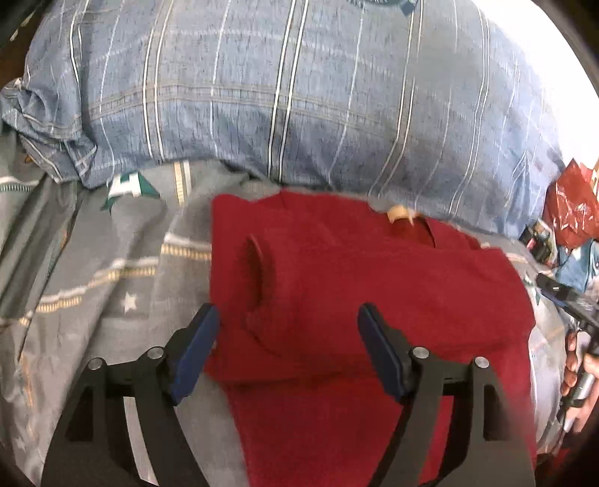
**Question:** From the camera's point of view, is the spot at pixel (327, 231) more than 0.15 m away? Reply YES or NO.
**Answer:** YES.

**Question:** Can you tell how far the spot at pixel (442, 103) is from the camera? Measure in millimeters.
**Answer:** 221

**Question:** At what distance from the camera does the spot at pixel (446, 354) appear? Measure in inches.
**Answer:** 5.9

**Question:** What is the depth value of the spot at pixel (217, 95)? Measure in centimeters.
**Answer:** 19.5

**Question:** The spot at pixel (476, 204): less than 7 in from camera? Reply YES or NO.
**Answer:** NO.

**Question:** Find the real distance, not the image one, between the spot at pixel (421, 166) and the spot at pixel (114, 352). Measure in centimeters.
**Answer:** 39.3

